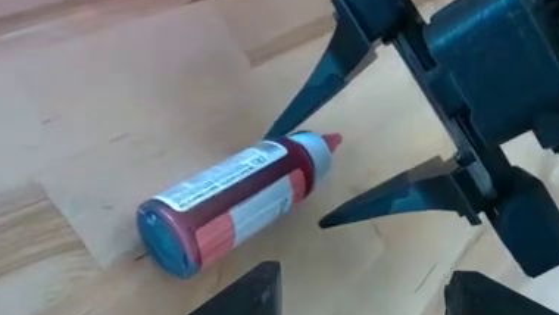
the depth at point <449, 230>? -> 33.0 cm.
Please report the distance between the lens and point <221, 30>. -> 26.6 cm.
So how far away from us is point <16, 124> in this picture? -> 18.9 cm.
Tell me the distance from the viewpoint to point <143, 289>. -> 19.3 cm.
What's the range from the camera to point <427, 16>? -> 40.9 cm.
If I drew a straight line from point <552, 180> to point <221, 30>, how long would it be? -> 37.7 cm.
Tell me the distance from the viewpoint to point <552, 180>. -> 46.2 cm.
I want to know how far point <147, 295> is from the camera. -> 19.3 cm.
